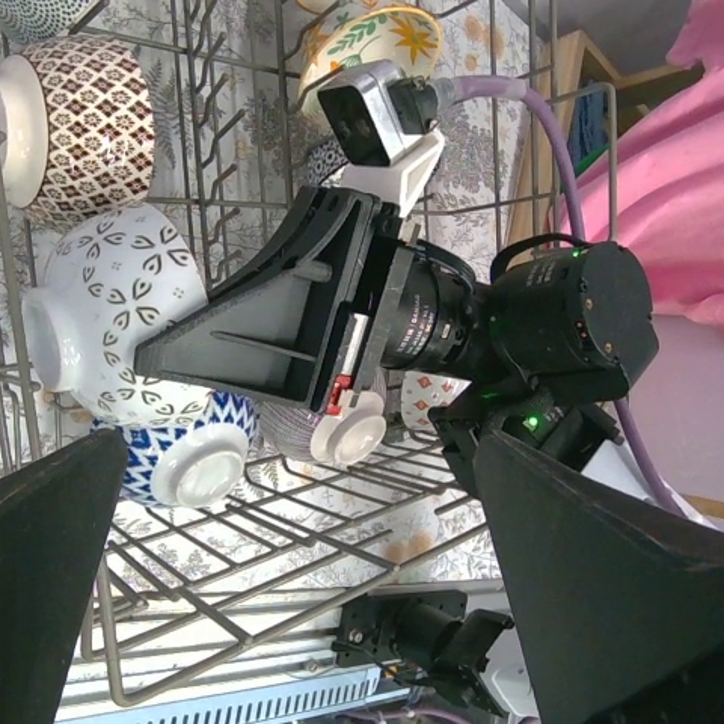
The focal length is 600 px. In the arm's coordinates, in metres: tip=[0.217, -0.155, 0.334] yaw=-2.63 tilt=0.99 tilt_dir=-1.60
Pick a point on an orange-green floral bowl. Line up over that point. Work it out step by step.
Orange-green floral bowl: pixel (397, 33)
Spot straight below the gripper: (87, 388)
Gap right in the image ≈ 0.237 m
Gap up in the image ≈ 0.241 m
Image right, in the arm's axes = (cos(yaw), sin(yaw)) = (cos(-2.63), sin(-2.63)) = (-0.872, -0.490)
Image up, in the arm's axes = (-sin(yaw), cos(yaw)) = (0.490, -0.872)
Move = gap right * image right + gap up * image up = 0.237 * (-0.872, -0.490) + 0.241 * (0.490, -0.872) = (-0.089, -0.326) m
Target = tip + move = (0.217, -0.155) + (-0.089, -0.326) = (0.128, -0.481) m
Distance to move = sqrt((-0.089)^2 + (-0.326)^2) = 0.338 m
Already lined up (within 0.02 m)? 0.338 >= 0.02, so no
